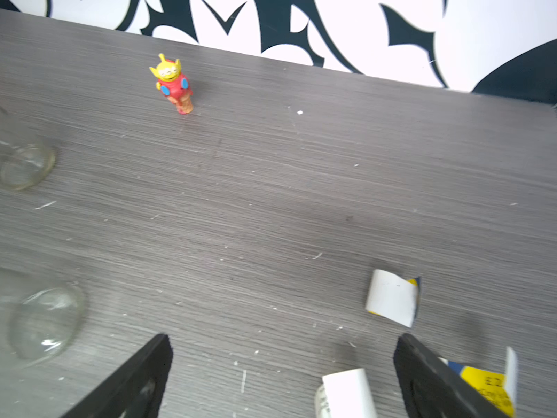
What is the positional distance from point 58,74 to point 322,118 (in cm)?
43.8

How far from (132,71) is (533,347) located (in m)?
0.628

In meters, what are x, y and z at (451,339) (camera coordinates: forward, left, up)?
(0.226, -0.173, -0.121)

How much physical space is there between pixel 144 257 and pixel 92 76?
32.3cm

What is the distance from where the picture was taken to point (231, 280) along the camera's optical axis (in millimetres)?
255

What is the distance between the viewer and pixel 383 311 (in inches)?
8.48

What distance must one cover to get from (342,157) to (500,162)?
223 mm

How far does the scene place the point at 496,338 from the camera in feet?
0.739

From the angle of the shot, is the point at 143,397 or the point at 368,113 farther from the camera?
the point at 368,113

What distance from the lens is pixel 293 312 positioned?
0.788 ft

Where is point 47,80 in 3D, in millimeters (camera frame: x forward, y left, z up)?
(394, 372, 194)

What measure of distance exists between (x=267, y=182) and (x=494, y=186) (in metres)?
0.302

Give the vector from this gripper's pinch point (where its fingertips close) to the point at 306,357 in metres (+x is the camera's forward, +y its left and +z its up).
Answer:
(0.129, -0.023, -0.082)

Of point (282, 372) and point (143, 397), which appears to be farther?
point (282, 372)

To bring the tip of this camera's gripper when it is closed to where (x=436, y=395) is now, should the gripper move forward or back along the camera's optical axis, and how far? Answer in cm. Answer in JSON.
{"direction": "back", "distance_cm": 2.6}

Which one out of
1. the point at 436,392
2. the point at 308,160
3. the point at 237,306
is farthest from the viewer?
the point at 308,160

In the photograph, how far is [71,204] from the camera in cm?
29.7

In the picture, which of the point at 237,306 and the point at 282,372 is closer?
the point at 282,372

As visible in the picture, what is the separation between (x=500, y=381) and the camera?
0.655 feet

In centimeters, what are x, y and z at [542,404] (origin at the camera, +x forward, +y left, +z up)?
(20.2, -24.1, -16.6)

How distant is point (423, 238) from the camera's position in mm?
270

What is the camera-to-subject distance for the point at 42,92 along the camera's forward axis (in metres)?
0.382

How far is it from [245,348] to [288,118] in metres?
0.286

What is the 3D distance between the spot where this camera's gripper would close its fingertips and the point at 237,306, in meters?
0.162

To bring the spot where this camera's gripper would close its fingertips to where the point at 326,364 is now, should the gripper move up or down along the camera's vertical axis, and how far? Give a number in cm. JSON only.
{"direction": "down", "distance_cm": 8.7}

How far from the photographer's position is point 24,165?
0.321 meters

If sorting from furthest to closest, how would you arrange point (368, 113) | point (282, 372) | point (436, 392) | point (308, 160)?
point (368, 113), point (308, 160), point (282, 372), point (436, 392)
